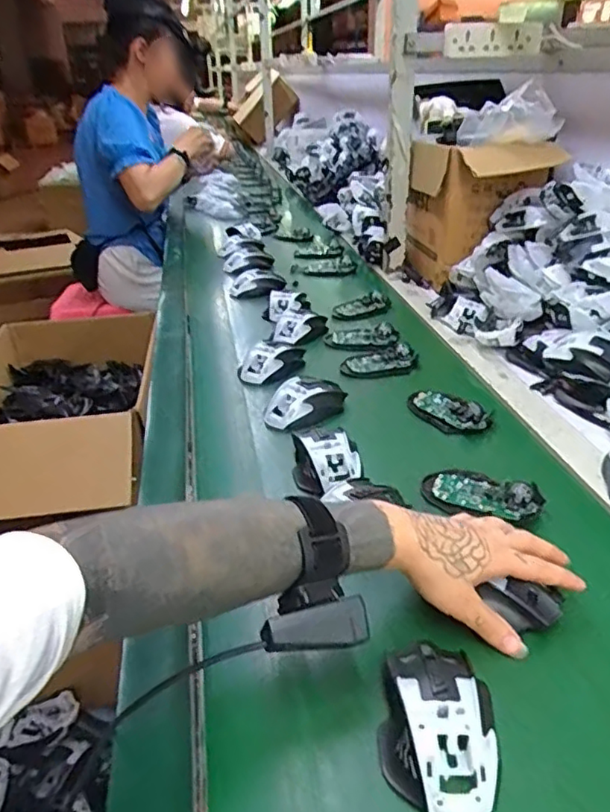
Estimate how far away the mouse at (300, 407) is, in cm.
77.2
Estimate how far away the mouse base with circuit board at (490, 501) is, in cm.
61.2
